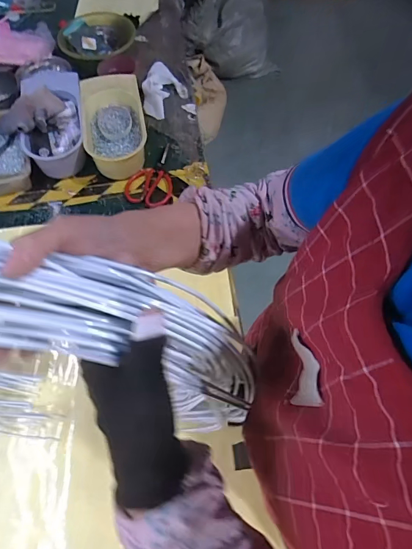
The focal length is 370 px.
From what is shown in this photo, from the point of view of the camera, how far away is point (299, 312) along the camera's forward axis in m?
0.323

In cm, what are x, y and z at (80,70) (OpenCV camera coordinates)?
(-36.3, -59.6, 99.9)

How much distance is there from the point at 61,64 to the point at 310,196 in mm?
993

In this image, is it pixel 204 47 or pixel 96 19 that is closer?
pixel 96 19

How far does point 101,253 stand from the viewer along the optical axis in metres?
0.290

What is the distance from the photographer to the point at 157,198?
828mm

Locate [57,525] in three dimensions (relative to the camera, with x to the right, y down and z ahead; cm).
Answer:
(-22.3, 36.6, 58.4)

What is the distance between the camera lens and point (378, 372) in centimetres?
23.1

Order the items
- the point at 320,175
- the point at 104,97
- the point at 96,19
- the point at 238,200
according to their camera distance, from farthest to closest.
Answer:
the point at 96,19, the point at 104,97, the point at 238,200, the point at 320,175

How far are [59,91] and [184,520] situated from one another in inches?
36.59

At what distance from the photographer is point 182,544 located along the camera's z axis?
0.264 metres

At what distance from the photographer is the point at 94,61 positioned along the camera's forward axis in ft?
3.208

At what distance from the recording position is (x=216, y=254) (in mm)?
382

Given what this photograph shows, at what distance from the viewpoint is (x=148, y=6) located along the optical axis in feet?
4.177

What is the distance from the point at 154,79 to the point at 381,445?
1.009 m

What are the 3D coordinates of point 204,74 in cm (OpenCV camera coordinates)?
(-1.1, -98.4, 171.4)

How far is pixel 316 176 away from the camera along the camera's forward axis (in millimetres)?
347

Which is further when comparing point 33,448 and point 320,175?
point 33,448

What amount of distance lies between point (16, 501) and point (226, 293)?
466 millimetres

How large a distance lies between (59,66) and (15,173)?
44.7cm

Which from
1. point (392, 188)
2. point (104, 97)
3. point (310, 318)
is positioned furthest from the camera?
point (104, 97)

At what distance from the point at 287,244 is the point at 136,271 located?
7.46 inches
